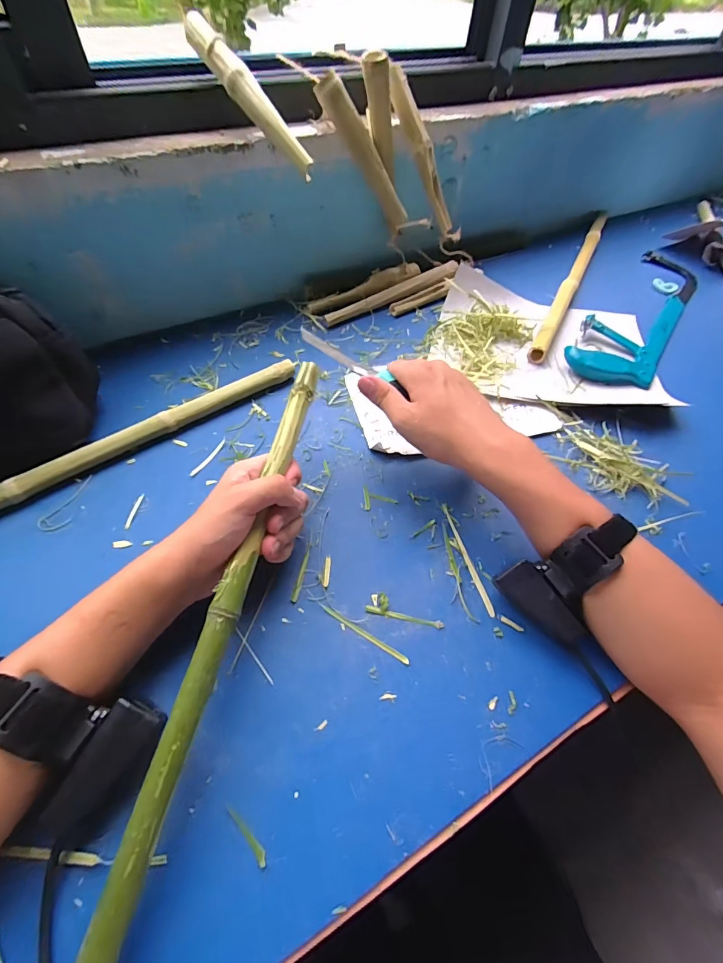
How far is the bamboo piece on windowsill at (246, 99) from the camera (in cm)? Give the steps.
Edges: (186, 13), (310, 177)
Real span ≈ 21.9 cm
Apparent span = √((310 - 186)² + (177 - 13)²) = 206 px
Focal length ≈ 410 px
Distance from the camera = focal length × real span / apparent span = 410 × 21.9 / 206 = 43.6 cm
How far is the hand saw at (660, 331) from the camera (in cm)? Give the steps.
Edges: (661, 253), (596, 382)
Real span ≈ 21.6 cm
Apparent span = √((661 - 596)² + (382 - 253)²) = 144 px
Distance from the camera = focal length × real span / apparent span = 410 × 21.6 / 144 = 61.5 cm
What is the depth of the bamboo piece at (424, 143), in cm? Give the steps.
Edges: (389, 62), (454, 239)
Real span ≈ 23.9 cm
Apparent span = √((454 - 389)² + (239 - 62)²) = 189 px
Distance from the camera = focal length × real span / apparent span = 410 × 23.9 / 189 = 51.8 cm
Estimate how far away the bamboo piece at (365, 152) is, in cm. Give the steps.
Edges: (320, 76), (403, 224)
Real span ≈ 20.4 cm
Apparent span = √((403 - 320)² + (224 - 76)²) = 170 px
Distance from the camera = focal length × real span / apparent span = 410 × 20.4 / 170 = 49.2 cm
